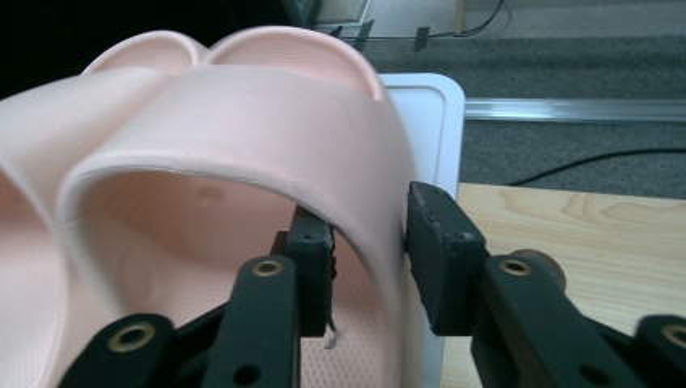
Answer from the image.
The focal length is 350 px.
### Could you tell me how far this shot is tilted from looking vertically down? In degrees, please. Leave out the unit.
35

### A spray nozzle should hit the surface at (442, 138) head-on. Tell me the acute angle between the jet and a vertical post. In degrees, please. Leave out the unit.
6

